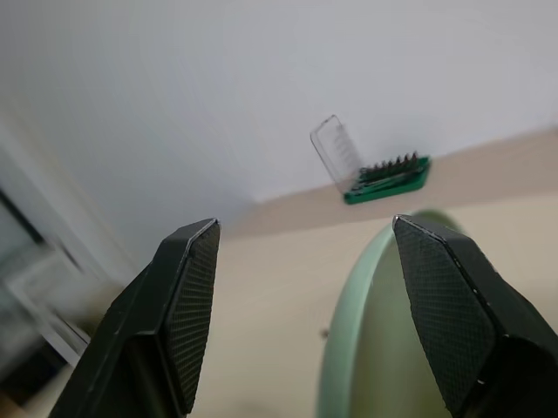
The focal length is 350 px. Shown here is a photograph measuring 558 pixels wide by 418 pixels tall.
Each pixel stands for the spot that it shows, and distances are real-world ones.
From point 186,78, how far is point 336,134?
393 millimetres

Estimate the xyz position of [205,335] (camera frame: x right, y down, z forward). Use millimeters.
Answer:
(-17, 30, 82)

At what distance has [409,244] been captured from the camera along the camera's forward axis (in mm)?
94

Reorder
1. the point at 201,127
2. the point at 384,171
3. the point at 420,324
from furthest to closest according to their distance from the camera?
the point at 201,127
the point at 384,171
the point at 420,324

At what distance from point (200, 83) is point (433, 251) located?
83.1 cm

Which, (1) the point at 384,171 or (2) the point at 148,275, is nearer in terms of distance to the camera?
(2) the point at 148,275

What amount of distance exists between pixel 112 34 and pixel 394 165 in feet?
2.444

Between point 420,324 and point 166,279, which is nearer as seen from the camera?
point 166,279

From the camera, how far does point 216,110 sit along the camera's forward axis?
32.93 inches

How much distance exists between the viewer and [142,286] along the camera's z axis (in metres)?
0.064

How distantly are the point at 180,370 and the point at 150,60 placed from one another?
3.017 ft

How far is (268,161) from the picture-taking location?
2.799ft

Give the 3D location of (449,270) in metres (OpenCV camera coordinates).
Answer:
(0.036, 0.013, 0.070)

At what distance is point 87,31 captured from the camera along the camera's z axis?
2.853 ft

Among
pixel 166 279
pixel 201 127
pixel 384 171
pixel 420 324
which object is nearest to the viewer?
pixel 166 279

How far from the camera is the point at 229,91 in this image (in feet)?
2.619

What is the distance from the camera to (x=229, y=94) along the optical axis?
2.634 ft

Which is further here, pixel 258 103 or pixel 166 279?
pixel 258 103

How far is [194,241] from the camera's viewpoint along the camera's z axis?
7.7cm

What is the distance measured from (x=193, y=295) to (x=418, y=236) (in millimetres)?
56

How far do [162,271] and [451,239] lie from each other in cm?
6.1

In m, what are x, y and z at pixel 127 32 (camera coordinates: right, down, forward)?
(-0.358, -0.429, 0.825)

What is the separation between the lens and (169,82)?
85.0 centimetres
